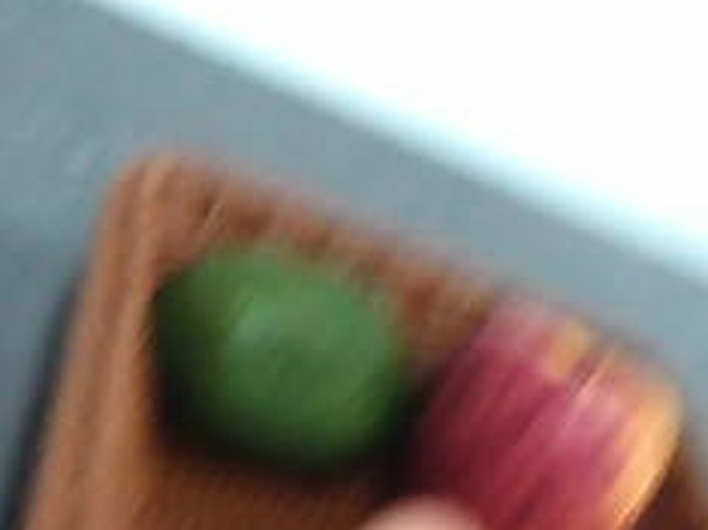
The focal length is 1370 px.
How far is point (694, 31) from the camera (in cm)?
76.5
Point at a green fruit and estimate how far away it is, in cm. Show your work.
Pixel: (284, 362)
Edge pixels: (161, 359), (402, 359)
Span in the image = 402 - 161 = 241 px
True span ≈ 6.9 cm
Distance from the camera = focal length * true span / span in the image = 1370 * 6.9 / 241 = 39.2 cm
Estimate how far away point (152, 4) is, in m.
0.730
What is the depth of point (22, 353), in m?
0.410
